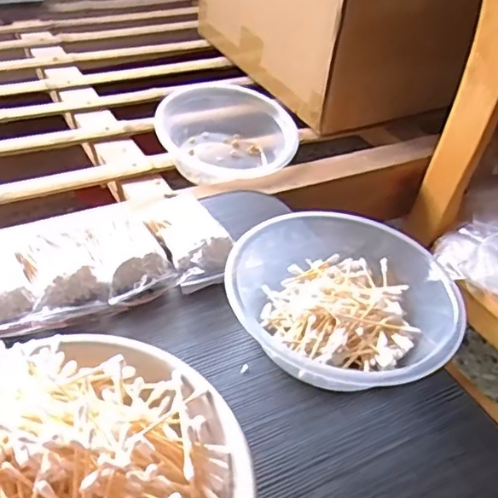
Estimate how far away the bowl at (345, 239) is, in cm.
45.9
